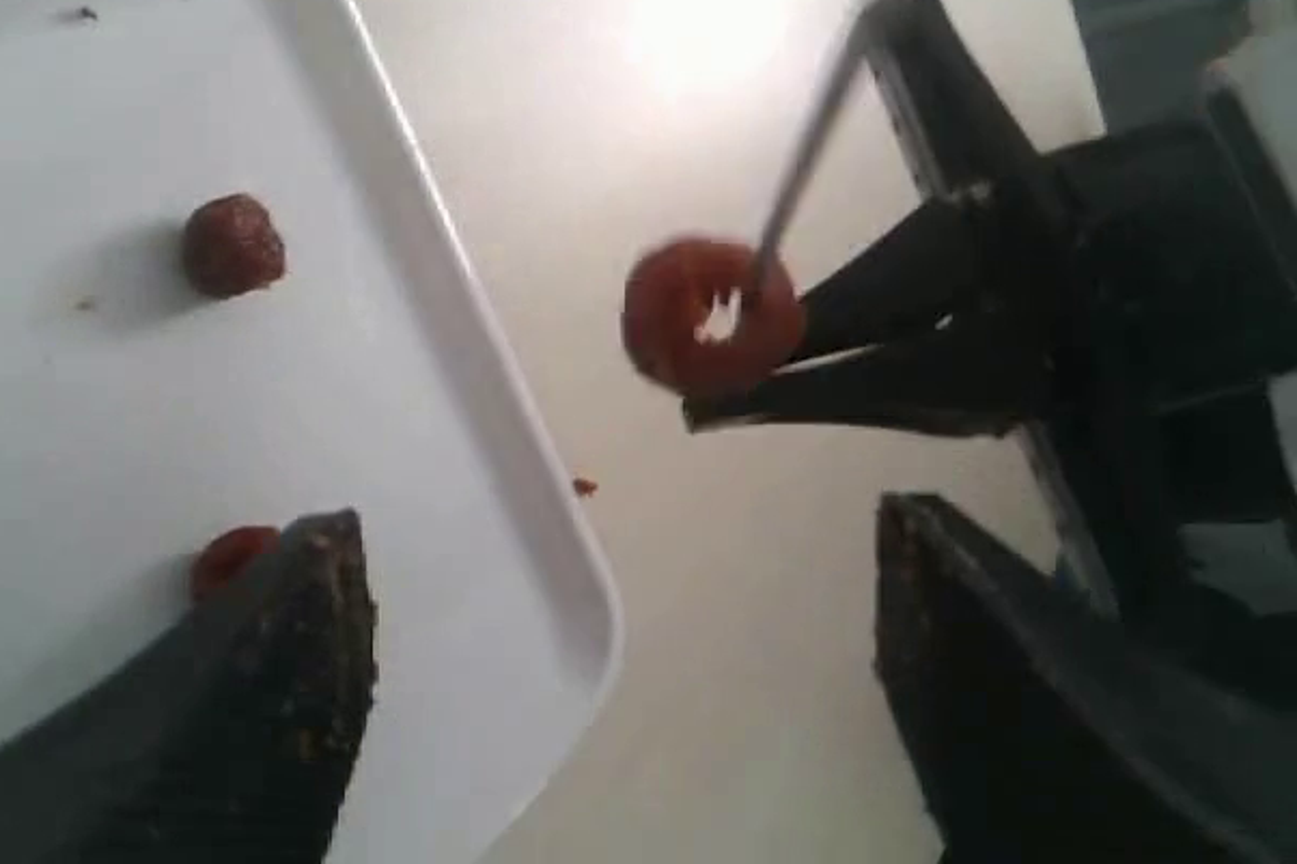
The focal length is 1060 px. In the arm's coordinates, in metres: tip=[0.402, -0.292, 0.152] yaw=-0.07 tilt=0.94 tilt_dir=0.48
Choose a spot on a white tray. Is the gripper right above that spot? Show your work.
White tray: pixel (113, 421)
Where the gripper would land: (17, 483)
Gap right in the picture ≈ 0.020 m
Gap up in the picture ≈ 0.012 m
Picture right, in the arm's axes = (cos(yaw), sin(yaw)) = (cos(-0.07), sin(-0.07)) = (0.998, -0.070)
Picture up, in the arm's axes = (-sin(yaw), cos(yaw)) = (0.070, 0.998)
Move = gap right × picture right + gap up × picture up = 0.020 × (0.998, -0.070) + 0.012 × (0.070, 0.998) = (0.021, 0.011) m
New position = tip + move = (0.402, -0.292) + (0.021, 0.011) = (0.423, -0.281) m
Distance to move = √(0.021² + 0.011²) = 0.024 m
Lined up (within 0.02 m)? 0.024 ≥ 0.02, so no
